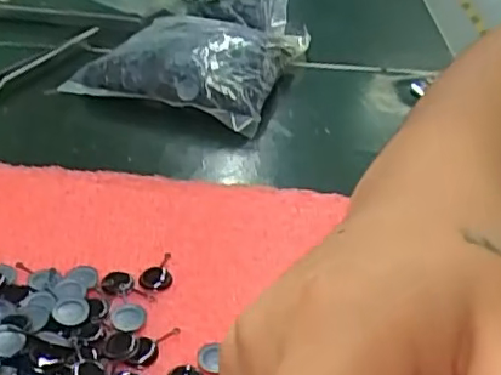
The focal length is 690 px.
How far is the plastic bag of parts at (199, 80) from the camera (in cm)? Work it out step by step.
Edge pixels: (57, 86), (256, 133)
Real size: about 11.1 cm
Size in pixels = sqrt((256 - 57)^2 + (133 - 86)^2) = 204 px
Depth = focal length * real size / size in pixels = 690 * 11.1 / 204 = 37.5 cm
